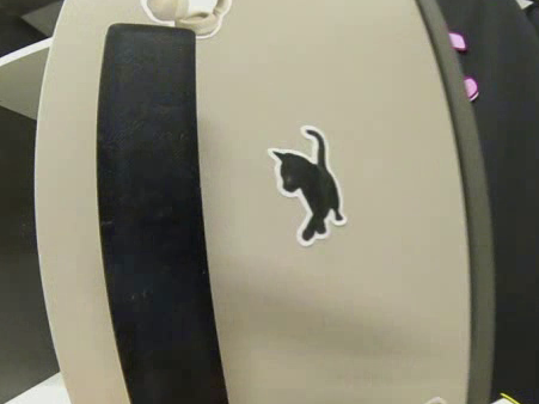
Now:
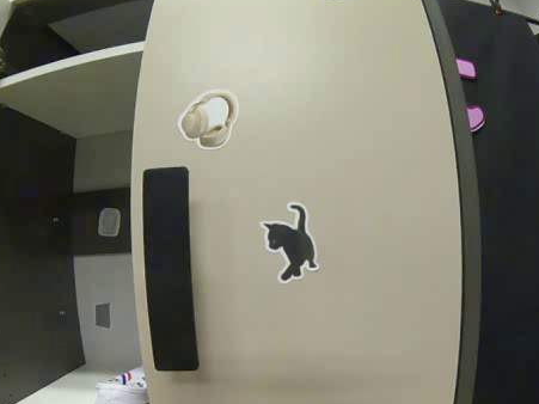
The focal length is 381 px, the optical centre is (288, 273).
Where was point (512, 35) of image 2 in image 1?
[499, 8]
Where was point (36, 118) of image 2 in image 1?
[7, 107]
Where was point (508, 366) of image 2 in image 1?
[529, 347]
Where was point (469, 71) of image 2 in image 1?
[459, 43]
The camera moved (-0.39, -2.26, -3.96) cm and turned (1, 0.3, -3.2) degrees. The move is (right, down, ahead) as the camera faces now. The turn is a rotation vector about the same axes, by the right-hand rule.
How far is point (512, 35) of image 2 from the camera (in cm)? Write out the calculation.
Same point in image 1: (499, 8)
Lens distortion: too large to triangulate
Depth by eye: about 72.9 cm
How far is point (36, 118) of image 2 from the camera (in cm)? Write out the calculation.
Same point in image 1: (7, 107)
Lens distortion: too large to triangulate
Depth by eye: about 44.5 cm
